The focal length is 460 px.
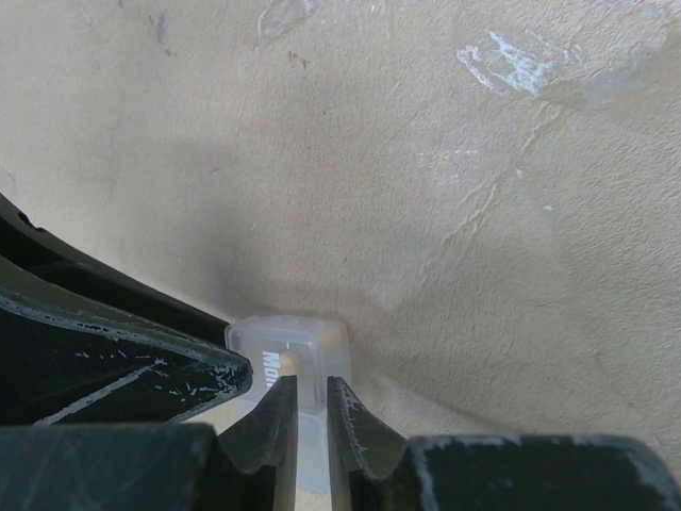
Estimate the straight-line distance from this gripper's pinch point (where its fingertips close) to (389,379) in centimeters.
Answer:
3.0

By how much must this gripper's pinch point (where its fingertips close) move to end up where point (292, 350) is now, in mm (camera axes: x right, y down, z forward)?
(-9, -4, 17)

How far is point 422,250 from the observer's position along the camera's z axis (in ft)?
0.479

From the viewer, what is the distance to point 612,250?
0.120 meters

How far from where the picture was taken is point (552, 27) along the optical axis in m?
0.119

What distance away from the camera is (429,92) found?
0.137 meters

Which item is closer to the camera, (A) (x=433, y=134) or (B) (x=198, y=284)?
(A) (x=433, y=134)

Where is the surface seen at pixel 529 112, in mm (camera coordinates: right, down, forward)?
(50, -38, 125)

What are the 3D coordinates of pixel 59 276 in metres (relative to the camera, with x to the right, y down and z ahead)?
(-0.085, 0.006, 0.135)

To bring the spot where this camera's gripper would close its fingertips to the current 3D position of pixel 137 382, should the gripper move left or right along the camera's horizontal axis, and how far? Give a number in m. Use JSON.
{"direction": "left", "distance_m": 0.052}

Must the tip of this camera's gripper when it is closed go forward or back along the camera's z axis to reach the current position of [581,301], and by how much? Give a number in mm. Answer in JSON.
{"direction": "back", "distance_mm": 20}

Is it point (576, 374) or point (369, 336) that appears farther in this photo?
point (369, 336)

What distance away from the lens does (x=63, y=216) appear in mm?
247

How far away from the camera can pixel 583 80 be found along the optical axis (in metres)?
0.117

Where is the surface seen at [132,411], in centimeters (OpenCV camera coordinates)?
(-6.3, 4.7, 13.7)

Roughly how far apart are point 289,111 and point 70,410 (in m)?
0.117

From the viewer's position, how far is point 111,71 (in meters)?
0.207

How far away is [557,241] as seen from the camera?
12.6 cm

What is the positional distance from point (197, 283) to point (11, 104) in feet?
0.554

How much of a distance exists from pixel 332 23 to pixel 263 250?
8.3cm

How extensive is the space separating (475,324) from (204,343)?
8.4 cm

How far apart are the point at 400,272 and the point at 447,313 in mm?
20

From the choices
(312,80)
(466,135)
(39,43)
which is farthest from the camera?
(39,43)

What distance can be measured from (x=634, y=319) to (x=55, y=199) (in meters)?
0.270

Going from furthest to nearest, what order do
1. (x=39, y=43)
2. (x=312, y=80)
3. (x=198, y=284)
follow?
1. (x=39, y=43)
2. (x=198, y=284)
3. (x=312, y=80)

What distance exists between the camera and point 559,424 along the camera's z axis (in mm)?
134

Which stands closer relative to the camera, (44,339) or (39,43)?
(44,339)
